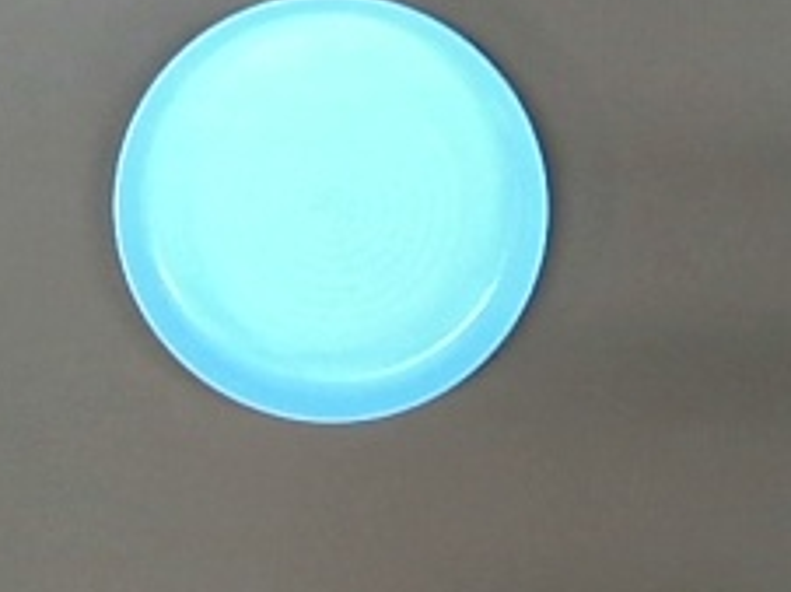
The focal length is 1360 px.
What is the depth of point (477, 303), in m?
0.598
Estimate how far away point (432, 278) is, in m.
0.599
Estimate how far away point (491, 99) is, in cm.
58.0
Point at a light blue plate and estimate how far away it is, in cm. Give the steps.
Position in the image: (330, 169)
Opposite edges: (117, 208), (547, 208)
Apparent size = 547 - 117 = 430 px
Real size ≈ 18.5 cm
Depth = focal length * real size / apparent size = 1360 * 18.5 / 430 = 58.5 cm
